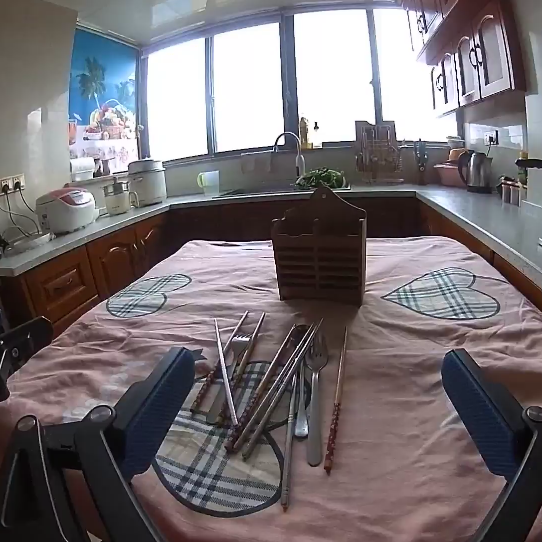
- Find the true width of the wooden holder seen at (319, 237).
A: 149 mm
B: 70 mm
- A: 149 mm
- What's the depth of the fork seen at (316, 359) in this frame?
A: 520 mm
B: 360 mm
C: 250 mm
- B: 360 mm
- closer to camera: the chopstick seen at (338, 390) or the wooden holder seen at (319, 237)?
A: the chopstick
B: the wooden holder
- A: the chopstick
